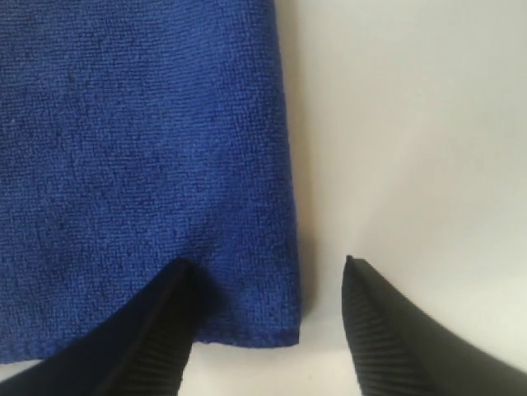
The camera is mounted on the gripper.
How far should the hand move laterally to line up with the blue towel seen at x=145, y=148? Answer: left: 3.6 cm
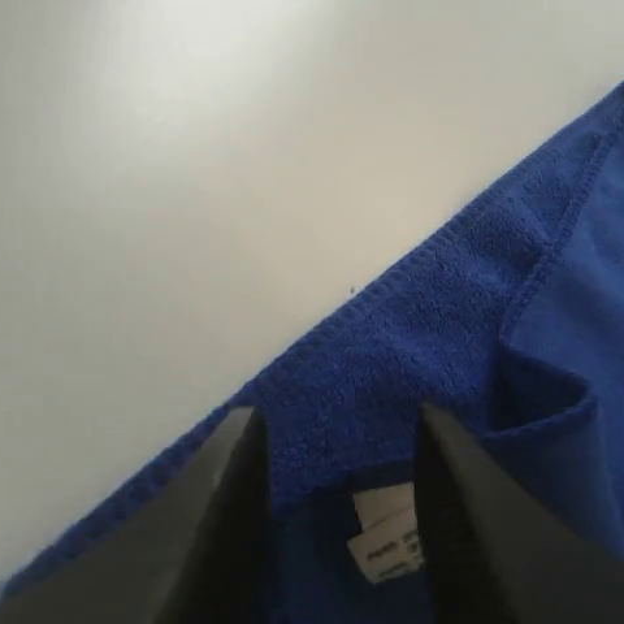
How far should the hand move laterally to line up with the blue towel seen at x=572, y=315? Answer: right: 7.6 cm
